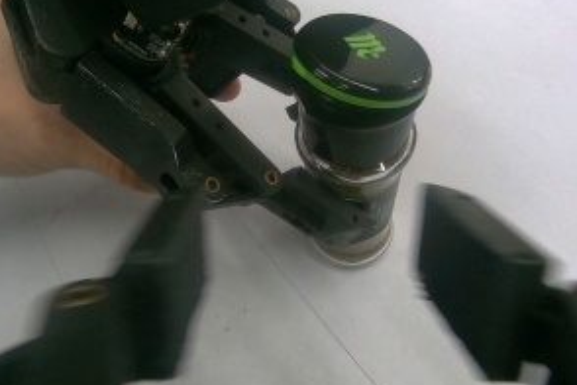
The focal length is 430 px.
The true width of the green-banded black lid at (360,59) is 3.8 centimetres.
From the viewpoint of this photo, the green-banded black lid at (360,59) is 11.8 centimetres away.
